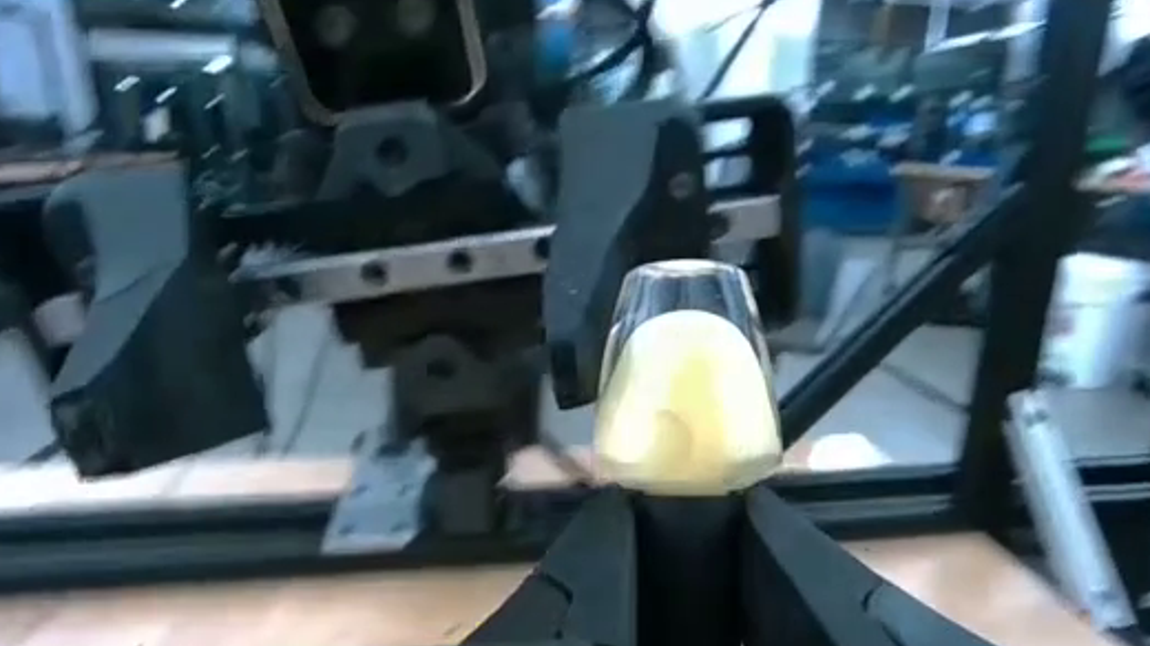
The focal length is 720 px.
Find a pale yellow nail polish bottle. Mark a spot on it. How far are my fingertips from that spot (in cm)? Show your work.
Where the fingertips would meet: at (689, 515), depth ≈ 11.0 cm
Pale yellow nail polish bottle: at (682, 405), depth ≈ 9.3 cm
Ahead = object depth − fingertip depth = 9.3 − 11.0 = -1.7 cm
Right of the fingertips ≈ -0.2 cm
Down from the fingertips ≈ -1.7 cm
Straight-line distance = √(ahead² + right² + down²) = √((-1.7)² + (-0.2)² + (-1.7)²) = 2.4 cm
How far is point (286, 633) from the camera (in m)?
0.377
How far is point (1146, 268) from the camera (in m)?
3.329
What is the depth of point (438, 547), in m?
0.433
